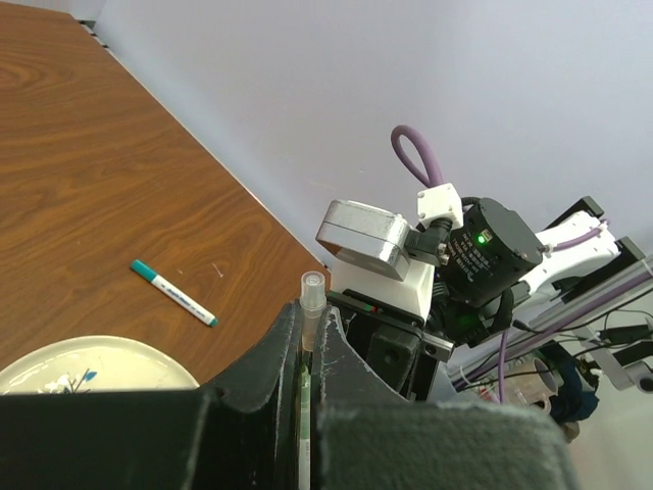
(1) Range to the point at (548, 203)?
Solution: I'd say 69.3 cm.
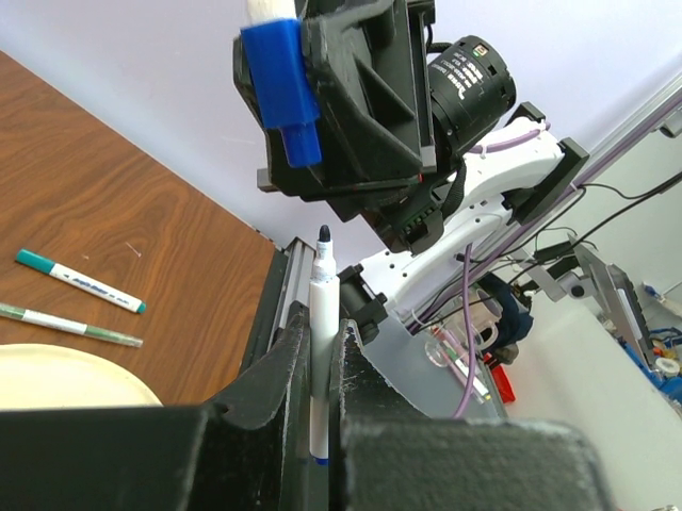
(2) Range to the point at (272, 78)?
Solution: I'd say 9.6 cm.
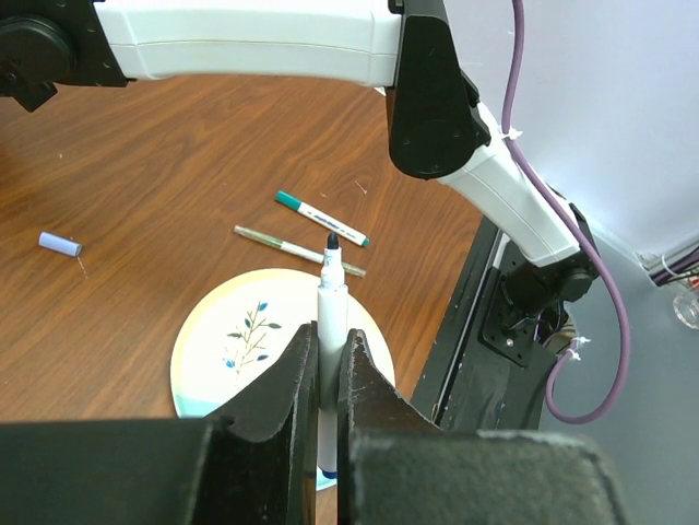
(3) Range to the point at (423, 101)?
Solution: I'd say 27.5 cm.
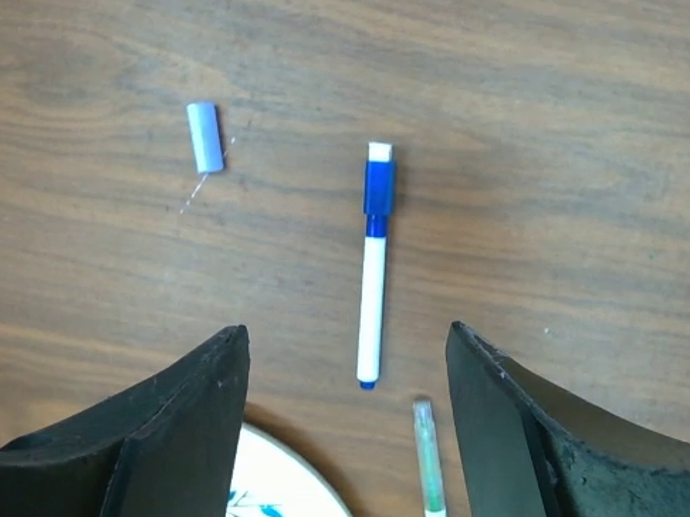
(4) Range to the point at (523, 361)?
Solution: I'd say 24.9 cm.
